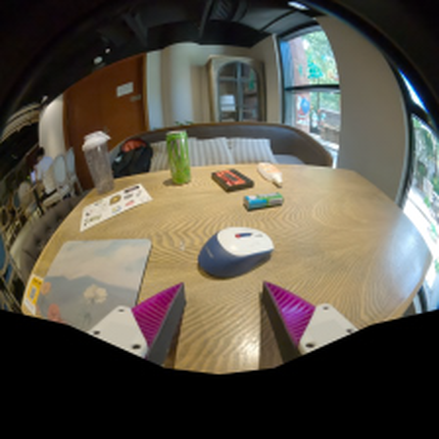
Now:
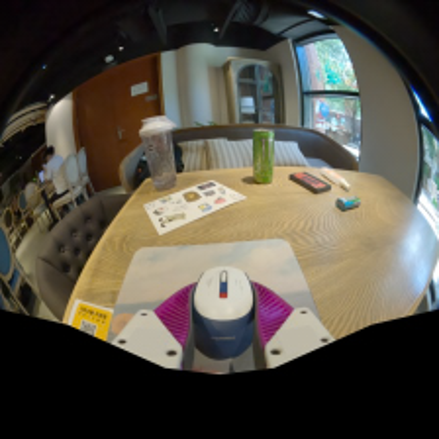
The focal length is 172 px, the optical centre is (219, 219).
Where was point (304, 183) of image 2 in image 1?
[220, 181]
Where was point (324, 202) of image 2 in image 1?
[230, 201]
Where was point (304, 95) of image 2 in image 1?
[286, 91]
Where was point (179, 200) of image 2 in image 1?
[105, 203]
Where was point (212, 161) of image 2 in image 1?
hidden
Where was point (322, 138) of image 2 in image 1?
[297, 134]
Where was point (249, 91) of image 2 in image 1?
[230, 89]
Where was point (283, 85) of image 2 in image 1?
[265, 82]
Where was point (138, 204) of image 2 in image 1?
[81, 207]
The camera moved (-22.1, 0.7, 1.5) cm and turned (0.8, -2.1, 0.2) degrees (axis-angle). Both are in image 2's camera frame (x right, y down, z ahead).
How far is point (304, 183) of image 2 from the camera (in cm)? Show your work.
Same point in image 1: (220, 181)
Lens distortion: too large to triangulate
Depth ≈ 43.7 cm
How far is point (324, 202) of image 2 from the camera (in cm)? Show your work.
Same point in image 1: (230, 201)
Lens distortion: too large to triangulate
Depth ≈ 36.6 cm
